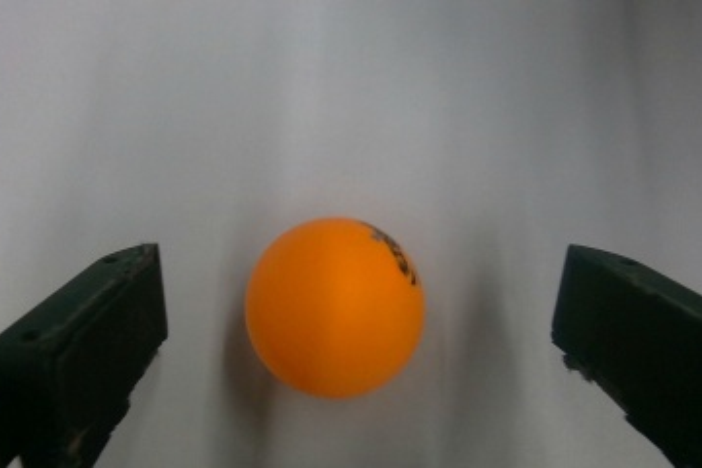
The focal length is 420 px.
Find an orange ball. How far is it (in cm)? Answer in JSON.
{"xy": [334, 287], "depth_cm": 8.2}
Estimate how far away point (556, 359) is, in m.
0.115
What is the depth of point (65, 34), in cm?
14.8
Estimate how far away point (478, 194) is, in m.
0.127
